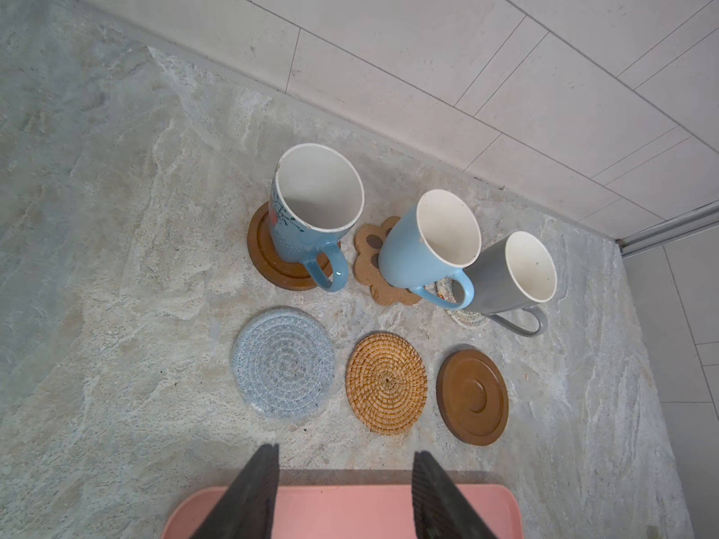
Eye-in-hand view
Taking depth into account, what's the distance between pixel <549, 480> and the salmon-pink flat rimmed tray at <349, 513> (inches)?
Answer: 12 in.
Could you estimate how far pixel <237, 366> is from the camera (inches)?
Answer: 11 in.
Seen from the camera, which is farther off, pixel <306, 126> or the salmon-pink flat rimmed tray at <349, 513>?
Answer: Pixel <306, 126>.
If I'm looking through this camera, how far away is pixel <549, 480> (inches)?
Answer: 16 in.
